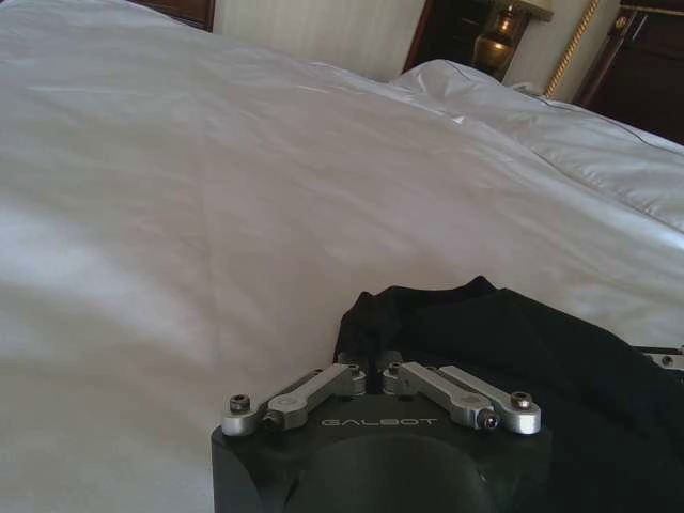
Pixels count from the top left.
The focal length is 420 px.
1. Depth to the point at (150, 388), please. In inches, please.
7.2 in.
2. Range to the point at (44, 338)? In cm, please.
Maybe 18.9 cm.
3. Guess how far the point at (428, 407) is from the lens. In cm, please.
13.2 cm or so.
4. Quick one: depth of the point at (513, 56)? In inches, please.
The camera is 94.2 in from the point at (513, 56).
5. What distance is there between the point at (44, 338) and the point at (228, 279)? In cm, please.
9.8 cm
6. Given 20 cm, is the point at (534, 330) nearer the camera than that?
no
